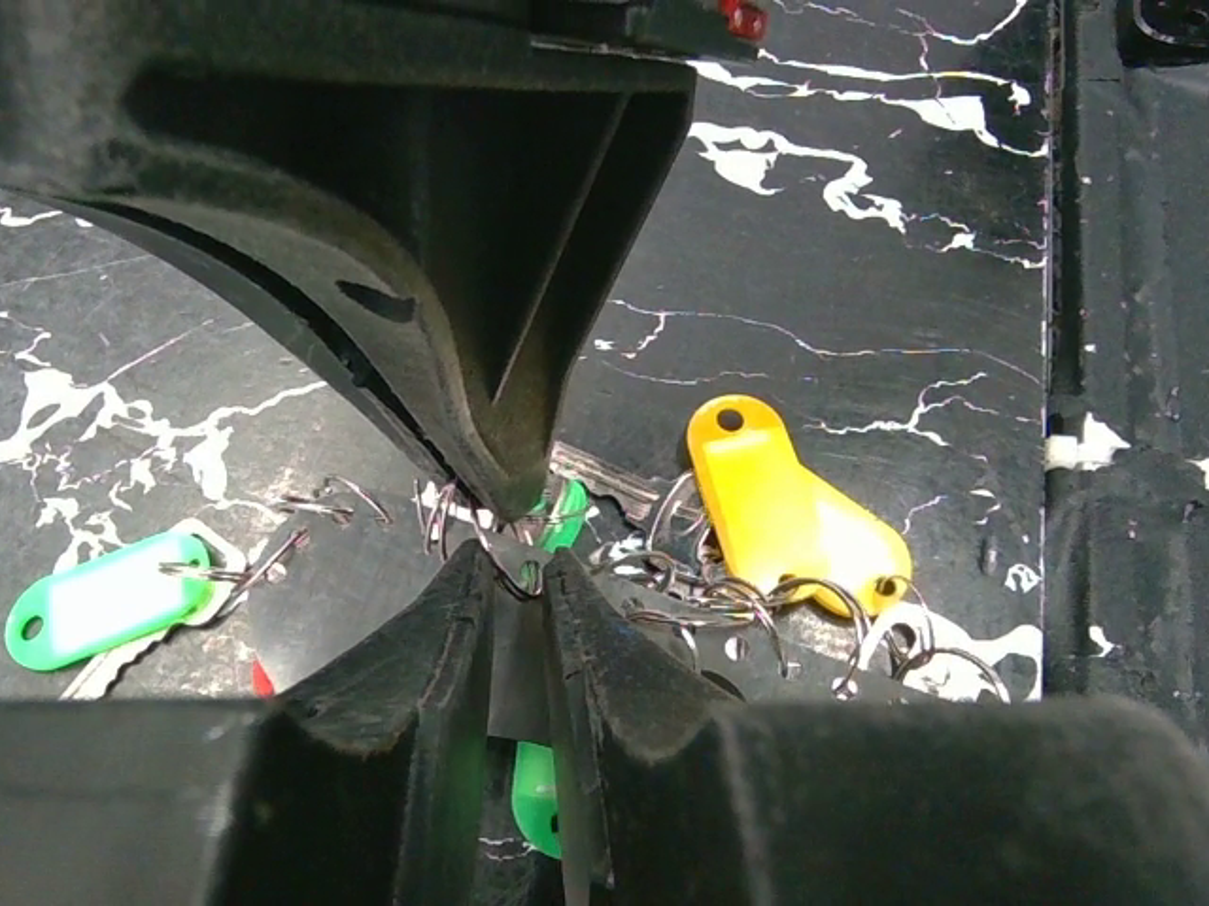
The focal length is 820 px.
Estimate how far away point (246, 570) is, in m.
0.186
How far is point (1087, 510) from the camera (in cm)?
17.9
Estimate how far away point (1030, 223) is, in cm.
20.9
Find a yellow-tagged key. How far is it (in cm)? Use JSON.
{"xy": [796, 533], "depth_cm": 17.1}
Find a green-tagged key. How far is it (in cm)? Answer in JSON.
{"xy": [106, 603], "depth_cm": 18.4}
